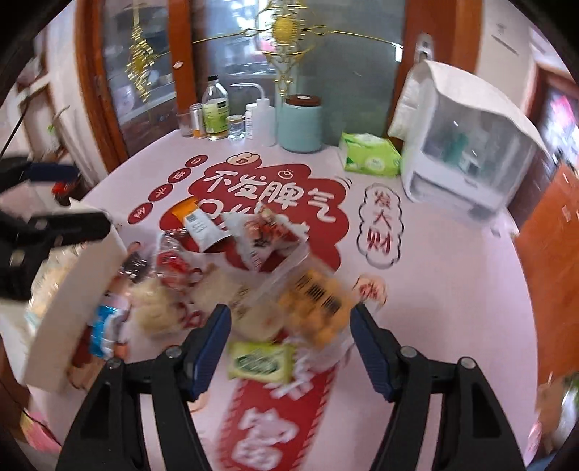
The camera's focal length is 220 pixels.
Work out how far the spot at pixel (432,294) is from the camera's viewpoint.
27.8 cm
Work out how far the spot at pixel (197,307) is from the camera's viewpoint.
25.9 cm
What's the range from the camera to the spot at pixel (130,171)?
48.1 cm
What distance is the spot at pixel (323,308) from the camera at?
21.7 cm
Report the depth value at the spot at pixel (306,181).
43.5 cm
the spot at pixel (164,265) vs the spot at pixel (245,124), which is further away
the spot at pixel (245,124)
